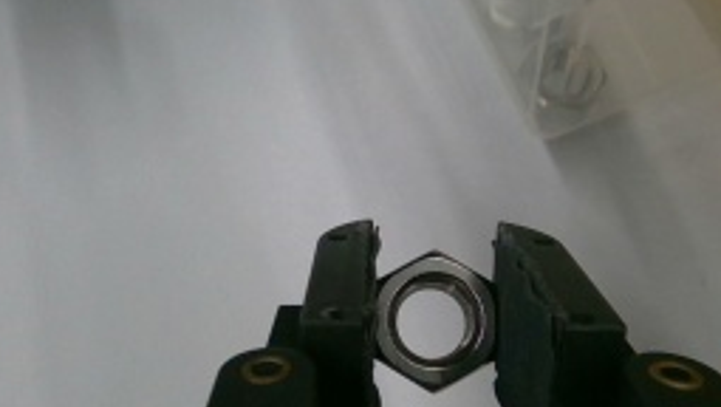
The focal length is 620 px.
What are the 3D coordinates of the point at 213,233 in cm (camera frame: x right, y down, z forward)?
(-5.0, 1.0, 21.1)

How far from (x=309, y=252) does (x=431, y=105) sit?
66 millimetres

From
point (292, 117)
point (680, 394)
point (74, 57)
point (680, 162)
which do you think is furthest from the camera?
point (74, 57)

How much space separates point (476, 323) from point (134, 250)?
0.497 feet

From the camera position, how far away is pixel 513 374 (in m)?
0.09

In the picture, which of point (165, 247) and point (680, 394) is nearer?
point (680, 394)

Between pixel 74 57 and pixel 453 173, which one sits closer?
pixel 453 173

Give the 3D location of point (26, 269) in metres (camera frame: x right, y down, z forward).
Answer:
(-0.118, 0.024, 0.217)

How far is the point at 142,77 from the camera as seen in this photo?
23.5 centimetres

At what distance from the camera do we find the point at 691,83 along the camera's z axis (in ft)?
0.67

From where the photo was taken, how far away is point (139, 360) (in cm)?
20.1

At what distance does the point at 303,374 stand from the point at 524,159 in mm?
150

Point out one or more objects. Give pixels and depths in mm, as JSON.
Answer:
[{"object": "white desk", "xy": [125, 170], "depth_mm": 224}, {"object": "steel hex nut", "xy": [431, 317], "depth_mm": 192}]

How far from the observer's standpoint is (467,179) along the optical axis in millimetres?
204

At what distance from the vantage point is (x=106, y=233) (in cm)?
21.7

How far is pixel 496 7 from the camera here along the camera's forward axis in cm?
22.2

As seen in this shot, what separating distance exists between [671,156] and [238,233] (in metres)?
0.14

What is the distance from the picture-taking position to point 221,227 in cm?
21.1
